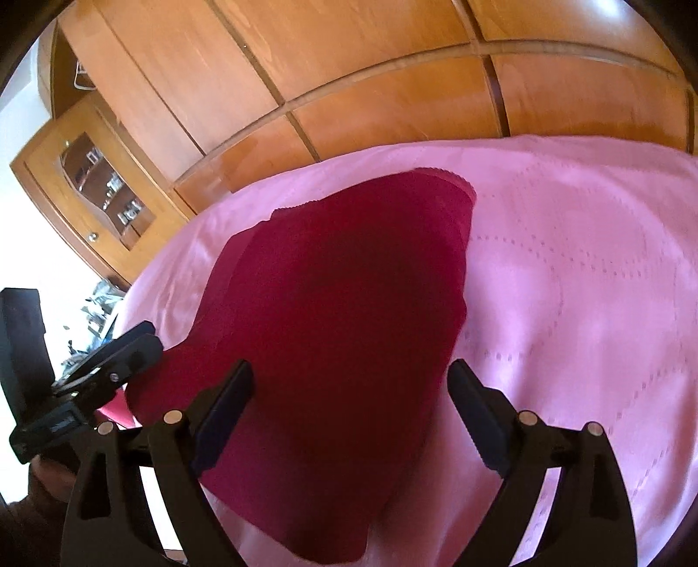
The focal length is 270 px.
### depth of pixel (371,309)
roughly 15 centimetres

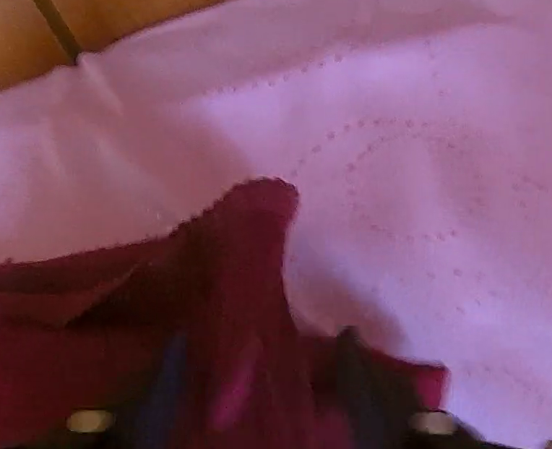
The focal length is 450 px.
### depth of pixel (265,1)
roughly 27 centimetres

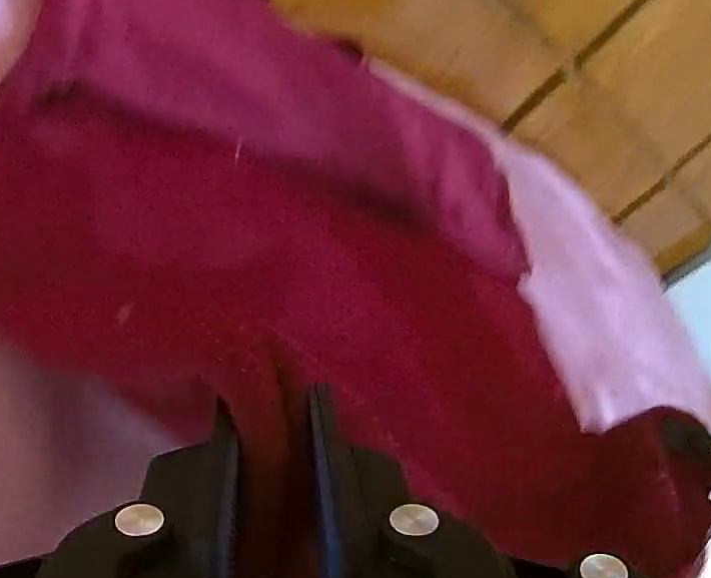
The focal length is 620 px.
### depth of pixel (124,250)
roughly 22 centimetres

